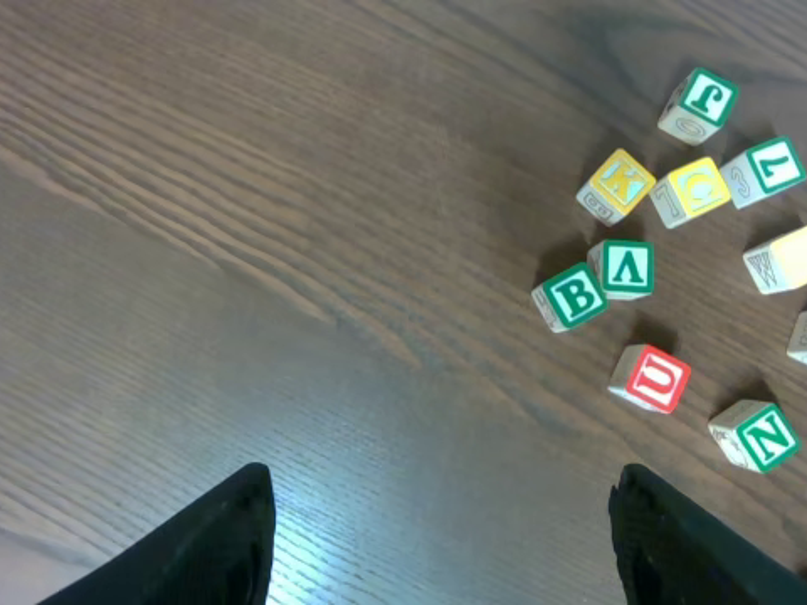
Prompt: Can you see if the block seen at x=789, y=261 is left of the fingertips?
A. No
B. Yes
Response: A

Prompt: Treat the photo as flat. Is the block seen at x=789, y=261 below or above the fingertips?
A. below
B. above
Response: B

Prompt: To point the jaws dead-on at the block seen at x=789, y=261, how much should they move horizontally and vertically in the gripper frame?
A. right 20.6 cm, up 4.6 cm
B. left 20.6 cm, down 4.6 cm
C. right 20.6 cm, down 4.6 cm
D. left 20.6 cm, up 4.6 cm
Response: C

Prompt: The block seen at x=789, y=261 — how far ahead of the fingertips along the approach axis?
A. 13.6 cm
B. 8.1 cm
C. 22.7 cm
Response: C

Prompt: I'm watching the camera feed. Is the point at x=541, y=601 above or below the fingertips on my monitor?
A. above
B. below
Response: B

